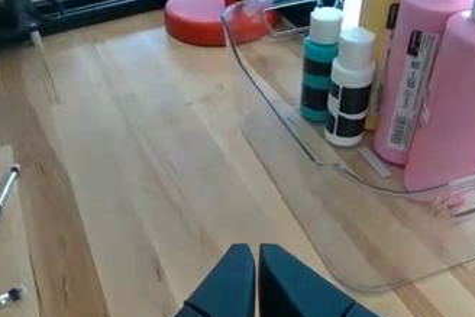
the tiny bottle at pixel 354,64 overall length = 10 cm
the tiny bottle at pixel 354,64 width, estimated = 3 cm
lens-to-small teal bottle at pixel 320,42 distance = 40 cm
